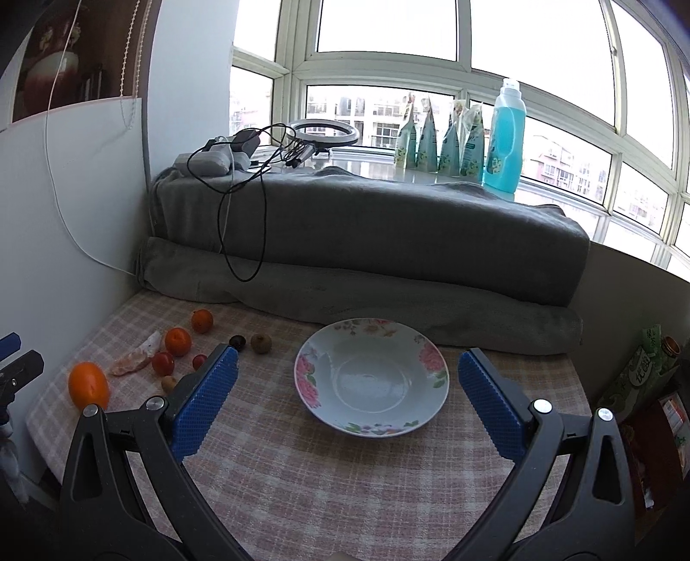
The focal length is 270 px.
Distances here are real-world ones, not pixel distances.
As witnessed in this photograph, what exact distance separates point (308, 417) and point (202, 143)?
2.103 feet

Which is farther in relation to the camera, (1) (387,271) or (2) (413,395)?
(1) (387,271)

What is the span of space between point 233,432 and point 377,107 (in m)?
1.145

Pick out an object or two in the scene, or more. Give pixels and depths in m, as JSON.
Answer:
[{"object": "checked cloth", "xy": [345, 474], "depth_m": 0.194}]

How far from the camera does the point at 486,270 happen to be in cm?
33.8

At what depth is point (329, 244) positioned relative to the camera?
0.372 meters

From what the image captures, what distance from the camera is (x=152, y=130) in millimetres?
374

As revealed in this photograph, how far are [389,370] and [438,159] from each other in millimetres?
580

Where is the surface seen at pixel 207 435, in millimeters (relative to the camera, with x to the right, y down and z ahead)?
(-145, 170, 211)

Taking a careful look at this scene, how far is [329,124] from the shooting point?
866 mm

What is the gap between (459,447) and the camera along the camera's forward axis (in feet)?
0.700

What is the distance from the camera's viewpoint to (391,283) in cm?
36.4

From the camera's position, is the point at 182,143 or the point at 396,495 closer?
the point at 396,495

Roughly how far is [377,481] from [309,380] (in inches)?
5.03

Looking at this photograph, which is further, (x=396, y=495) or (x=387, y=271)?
(x=387, y=271)

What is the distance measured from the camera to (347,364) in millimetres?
307

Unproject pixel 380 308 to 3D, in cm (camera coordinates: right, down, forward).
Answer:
(4.6, 4.8, 35.8)

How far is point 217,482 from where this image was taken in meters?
0.166
